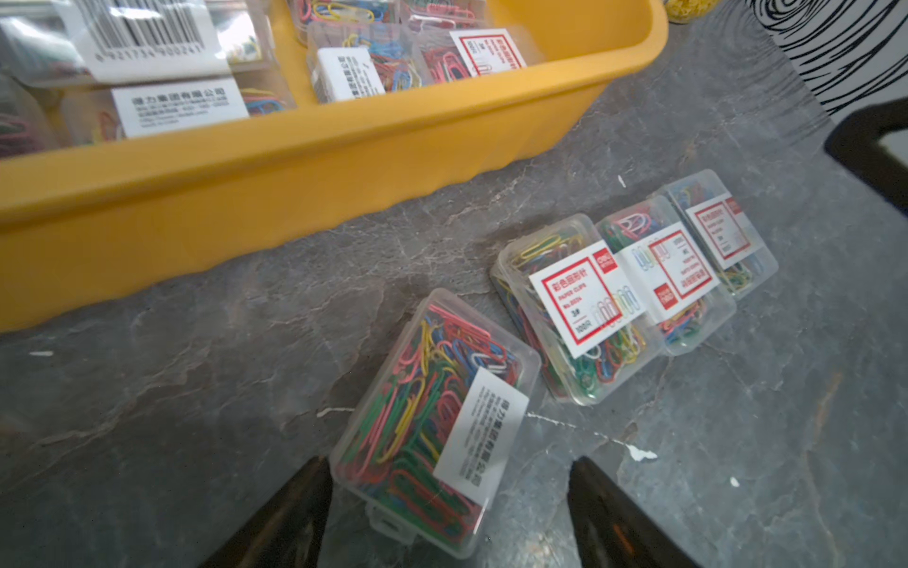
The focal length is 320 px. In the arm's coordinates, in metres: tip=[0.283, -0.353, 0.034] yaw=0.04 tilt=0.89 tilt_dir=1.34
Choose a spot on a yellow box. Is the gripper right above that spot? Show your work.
Yellow box: at (121, 216)
Spot straight below the gripper: (446, 464)
Gap right in the picture: about -0.082 m
Gap up in the picture: about 0.050 m
Picture right, in the arm's axes = (cos(yaw), sin(yaw)) = (cos(0.04), sin(0.04)) = (0.999, 0.040)
Picture up, in the arm's axes = (-sin(yaw), cos(yaw)) = (-0.040, 0.999)
Move = gap right * picture right + gap up * picture up = -0.082 * (0.999, 0.040) + 0.050 * (-0.040, 0.999) = (-0.084, 0.047) m
Target = tip + move = (0.283, -0.353) + (-0.084, 0.047) = (0.199, -0.306) m
Length of the move = sqrt((-0.084)^2 + 0.047^2) = 0.096 m
Lined up (within 0.02 m)? 0.096 >= 0.02, so no
